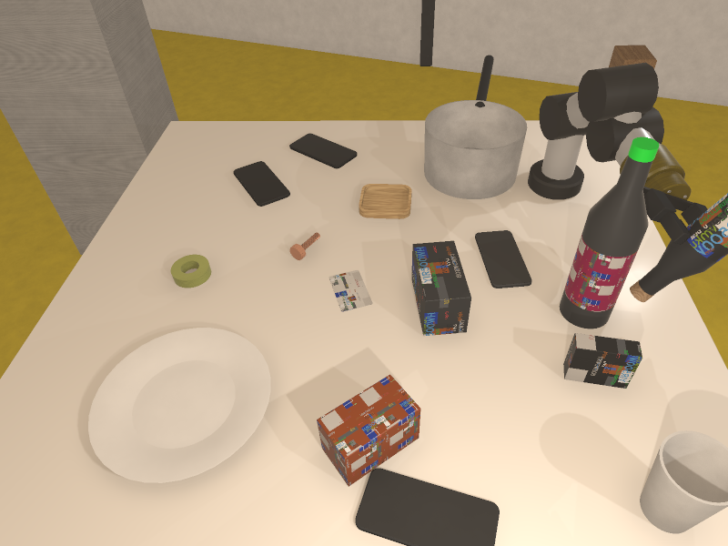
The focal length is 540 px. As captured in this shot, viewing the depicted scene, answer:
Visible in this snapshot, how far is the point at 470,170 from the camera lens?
1029mm

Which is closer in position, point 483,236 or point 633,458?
point 633,458

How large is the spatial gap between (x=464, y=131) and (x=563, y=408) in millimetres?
674

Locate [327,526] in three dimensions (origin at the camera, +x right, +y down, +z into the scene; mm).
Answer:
(-43, 298, 630)

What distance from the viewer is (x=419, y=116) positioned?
2.798m

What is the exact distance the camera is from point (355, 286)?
912mm

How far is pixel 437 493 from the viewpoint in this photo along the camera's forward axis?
64.5 centimetres

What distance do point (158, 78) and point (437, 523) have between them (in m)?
1.725

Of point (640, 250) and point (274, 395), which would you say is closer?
point (274, 395)

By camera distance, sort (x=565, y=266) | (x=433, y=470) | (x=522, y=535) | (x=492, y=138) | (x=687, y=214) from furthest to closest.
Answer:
(x=492, y=138)
(x=565, y=266)
(x=687, y=214)
(x=433, y=470)
(x=522, y=535)

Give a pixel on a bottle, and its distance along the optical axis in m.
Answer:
(609, 243), 0.712 m

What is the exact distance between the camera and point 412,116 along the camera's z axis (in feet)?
9.166

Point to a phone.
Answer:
(323, 150)

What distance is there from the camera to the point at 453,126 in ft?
3.843

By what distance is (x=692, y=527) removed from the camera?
0.614 metres

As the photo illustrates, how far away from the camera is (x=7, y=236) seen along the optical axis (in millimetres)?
2206

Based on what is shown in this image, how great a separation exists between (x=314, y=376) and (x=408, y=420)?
18.3 centimetres

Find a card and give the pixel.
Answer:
[350,290]

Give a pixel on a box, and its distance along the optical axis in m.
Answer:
(601, 360), 0.719 m

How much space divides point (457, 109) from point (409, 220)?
294 mm

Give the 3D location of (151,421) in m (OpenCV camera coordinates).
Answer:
(-0.292, 0.204, 0.735)
